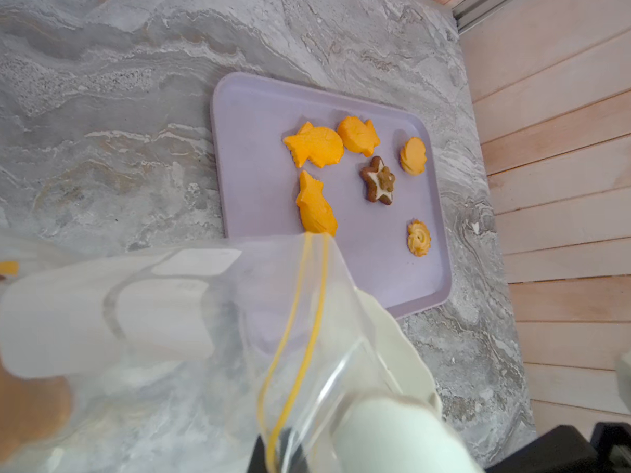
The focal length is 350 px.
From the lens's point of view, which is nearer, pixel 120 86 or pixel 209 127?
pixel 120 86

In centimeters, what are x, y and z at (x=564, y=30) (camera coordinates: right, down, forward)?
(35.8, -28.1, 56.2)

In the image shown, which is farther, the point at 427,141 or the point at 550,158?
the point at 550,158

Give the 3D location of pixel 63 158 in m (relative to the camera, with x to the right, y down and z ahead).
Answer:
(-0.156, -0.045, 0.201)

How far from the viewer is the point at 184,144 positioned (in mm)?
256

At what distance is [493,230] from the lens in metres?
0.58

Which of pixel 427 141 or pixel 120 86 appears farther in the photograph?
pixel 427 141

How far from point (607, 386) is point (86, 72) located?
77.9 centimetres

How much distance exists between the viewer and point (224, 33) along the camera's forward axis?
294 mm

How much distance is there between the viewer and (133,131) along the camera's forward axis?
232mm

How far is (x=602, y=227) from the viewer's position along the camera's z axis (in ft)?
1.88

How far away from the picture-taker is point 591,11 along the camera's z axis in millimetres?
541

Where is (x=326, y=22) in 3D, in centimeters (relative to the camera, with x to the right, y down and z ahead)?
(1.0, -21.5, 38.6)

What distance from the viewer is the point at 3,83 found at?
0.19 metres

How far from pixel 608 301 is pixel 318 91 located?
0.54 m

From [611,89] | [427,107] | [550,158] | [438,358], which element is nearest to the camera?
[438,358]

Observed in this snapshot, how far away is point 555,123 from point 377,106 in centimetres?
35.3

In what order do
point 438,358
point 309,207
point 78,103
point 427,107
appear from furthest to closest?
point 427,107 > point 438,358 > point 309,207 > point 78,103

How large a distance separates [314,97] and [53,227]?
249 mm

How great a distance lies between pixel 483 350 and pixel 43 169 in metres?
0.54

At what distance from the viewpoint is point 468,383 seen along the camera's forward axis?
1.560 ft

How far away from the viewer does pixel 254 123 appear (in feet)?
0.98

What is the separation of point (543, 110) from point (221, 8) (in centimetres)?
52.7
